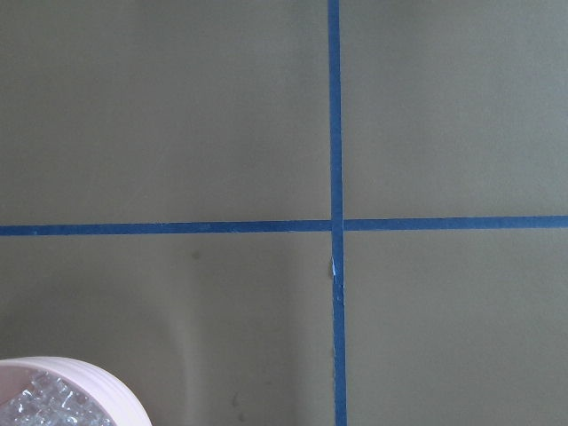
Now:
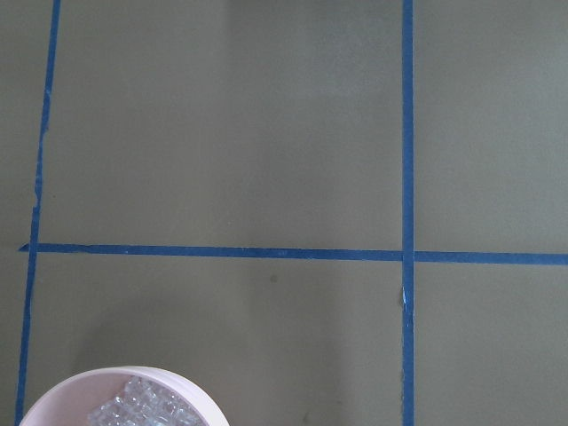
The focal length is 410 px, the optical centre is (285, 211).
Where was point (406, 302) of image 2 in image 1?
[335, 273]
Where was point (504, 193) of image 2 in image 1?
[436, 154]
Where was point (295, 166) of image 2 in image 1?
[215, 132]
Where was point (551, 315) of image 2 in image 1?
[485, 281]
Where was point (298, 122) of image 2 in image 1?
[217, 83]
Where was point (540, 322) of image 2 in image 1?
[473, 289]
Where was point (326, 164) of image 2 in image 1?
[248, 129]
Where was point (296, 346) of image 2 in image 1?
[222, 326]
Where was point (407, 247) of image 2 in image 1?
[336, 215]
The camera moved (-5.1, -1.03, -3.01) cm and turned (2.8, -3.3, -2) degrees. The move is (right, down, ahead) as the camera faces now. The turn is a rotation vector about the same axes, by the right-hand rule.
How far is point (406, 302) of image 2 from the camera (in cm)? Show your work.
Same point in image 1: (335, 273)
Lens distortion: small
Without the rotation = (335, 273) rotated by (-2.8, 3.3, 2) degrees = (357, 296)
Parallax in x = 357 − 406 = -49 px
Pixels from centre = 357 − 285 = 72 px
Depth = (focal length × move right − pixels from centre × move ahead) ÷ parallax = (410 × (-5.1) − 72 × (-3.01)) ÷ (-49) = (-2091 − (-216.72)) ÷ (-49) = -1874.28 ÷ (-49) = 38.3 cm
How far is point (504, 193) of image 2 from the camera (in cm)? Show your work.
Same point in image 1: (436, 154)
Lens distortion: small
Without the rotation = (436, 154) rotated by (-2.8, 3.3, 2) degrees = (464, 179)
Parallax in x = 464 − 504 = -40 px
Pixels from centre = 464 − 285 = 179 px
Depth = (focal length × move right − pixels from centre × move ahead) ÷ parallax = (410 × (-5.1) − 179 × (-3.01)) ÷ (-40) = (-2091 − (-538.79)) ÷ (-40) = -1552.21 ÷ (-40) = 38.8 cm
